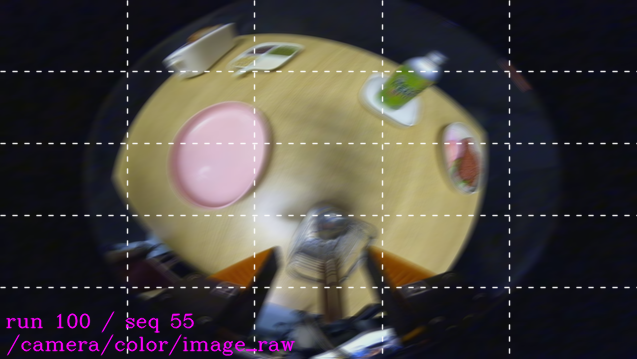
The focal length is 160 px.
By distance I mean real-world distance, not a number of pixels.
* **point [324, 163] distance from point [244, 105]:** 17.9 cm
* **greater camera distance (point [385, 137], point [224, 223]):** Point [385, 137]
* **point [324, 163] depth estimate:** 26.0 cm
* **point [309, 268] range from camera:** 24.4 cm
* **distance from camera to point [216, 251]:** 23.3 cm
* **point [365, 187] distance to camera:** 26.6 cm
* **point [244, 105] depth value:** 21.8 cm
